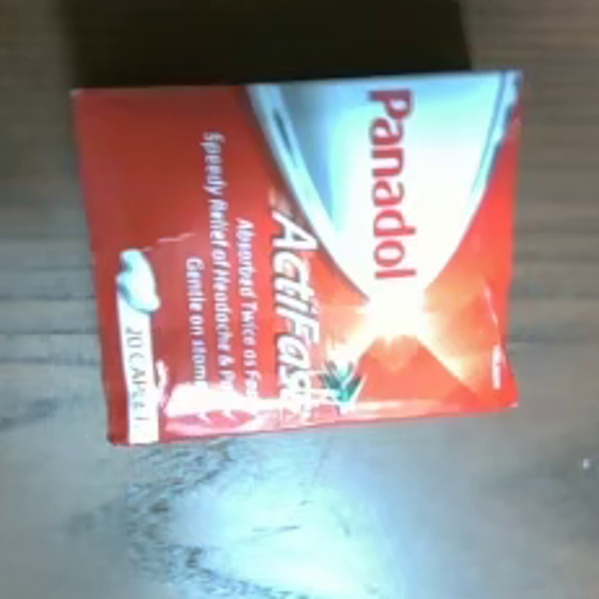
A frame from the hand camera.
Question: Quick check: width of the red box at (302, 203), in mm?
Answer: 82 mm

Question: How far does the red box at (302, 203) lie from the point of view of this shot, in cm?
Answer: 16.2 cm

